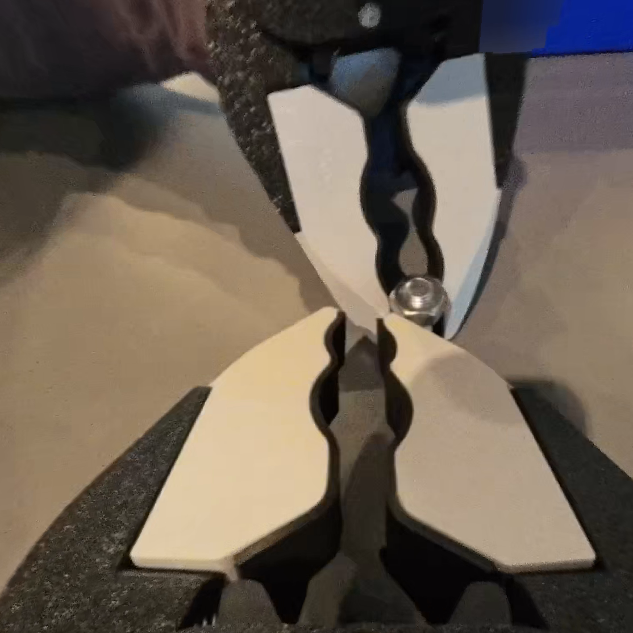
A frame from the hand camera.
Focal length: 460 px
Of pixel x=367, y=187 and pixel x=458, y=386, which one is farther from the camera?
Pixel x=367, y=187.

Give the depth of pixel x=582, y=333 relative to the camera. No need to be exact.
17 cm.

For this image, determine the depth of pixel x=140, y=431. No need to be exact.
18 cm.

